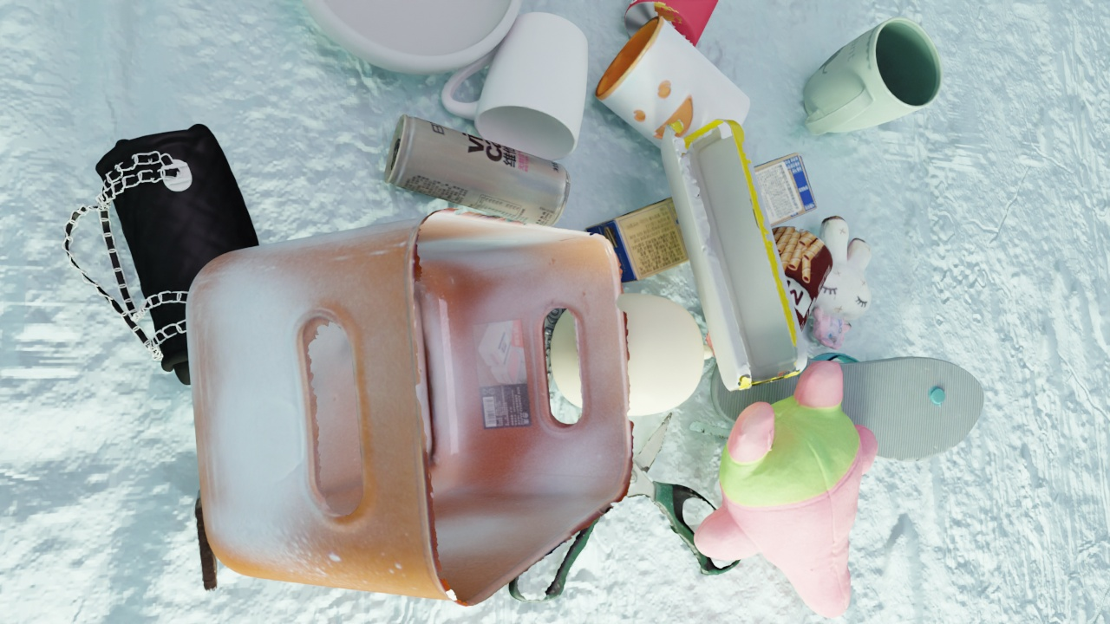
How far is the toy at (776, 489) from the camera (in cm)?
66.9
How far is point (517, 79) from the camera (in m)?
0.588
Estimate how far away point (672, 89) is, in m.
0.632
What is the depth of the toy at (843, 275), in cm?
75.3
